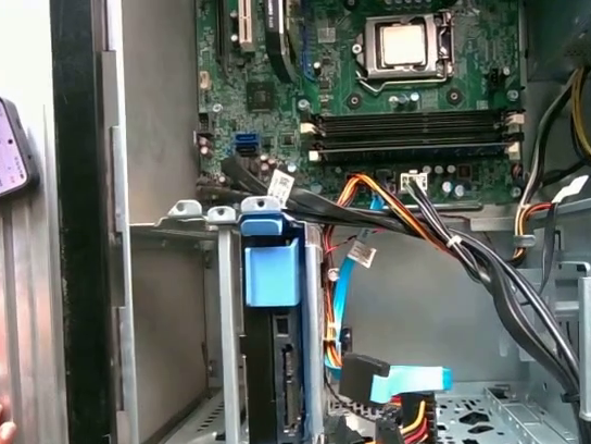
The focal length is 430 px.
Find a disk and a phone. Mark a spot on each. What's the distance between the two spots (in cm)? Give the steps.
Disk: at (273, 384), depth ≈ 19.4 cm
Phone: at (4, 146), depth ≈ 34.2 cm
Offset in the image plane ≈ 28.1 cm
Depth offset = 34.2 - 19.4 = 14.8 cm
Total distance = √(offset in the image plane² + depth offset²) = √(28.1² + 14.8²) = 31.8 cm
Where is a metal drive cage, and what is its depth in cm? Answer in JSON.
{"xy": [230, 325], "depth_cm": 19.3}
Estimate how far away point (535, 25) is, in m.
0.313
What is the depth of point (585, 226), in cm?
23.5
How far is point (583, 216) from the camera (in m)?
0.235
